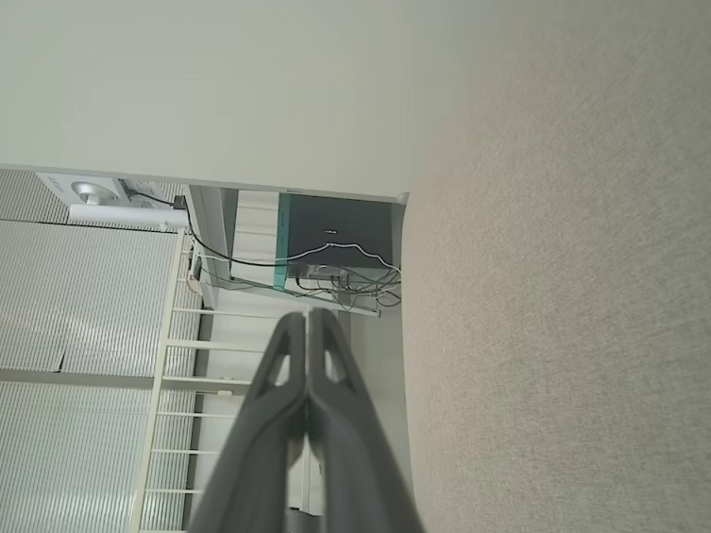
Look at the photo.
[request] For the point at [173, 160] and the point at [95, 437], which is farther from the camera? Use a full sentence.
[reply] Between the point at [173, 160] and the point at [95, 437], the greater distance from the camera belongs to the point at [95, 437].
[request] Can you tell how far the point at [617, 283] is from the camera? Use a full sentence.
[reply] The point at [617, 283] lies at roughly 24.1 centimeters from the camera.
[request] What's the camera's distance to the point at [561, 132]? Use a full sentence.
[reply] The distance between the lens and the point at [561, 132] is 30.2 centimeters.
[request] How far from the point at [617, 283] is the point at [156, 485]? Use a full sentence.
[reply] From the point at [156, 485] to the point at [617, 283] it is 263.1 centimeters.
[request] Who's closer to the camera, the point at [422, 387] or the point at [156, 485]? Use a full sentence.
[reply] Checking the point at [422, 387] against the point at [156, 485], the one with less depth is the point at [422, 387].
[request] Report the point-to-point distance between the point at [56, 392] and the point at [95, 437]. Use a full sentence.
[reply] Going straight from the point at [56, 392] to the point at [95, 437] covers 35.2 centimeters.
